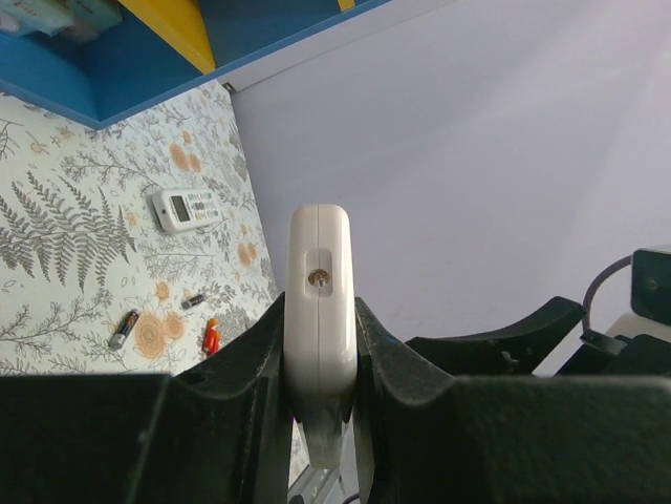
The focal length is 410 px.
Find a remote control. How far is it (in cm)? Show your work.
Position in the image: (182, 209)
Edges: (182, 189), (192, 229)
Size in pixels = √((192 − 182)² + (229 − 189)²) = 41 px
Actual size ≈ 4.9 cm
Distance from the camera = focal length × actual size / size in pixels = 410 × 4.9 / 41 = 49.0 cm
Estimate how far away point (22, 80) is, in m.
0.321
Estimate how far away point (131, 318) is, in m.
0.364
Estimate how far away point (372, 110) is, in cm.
80.6
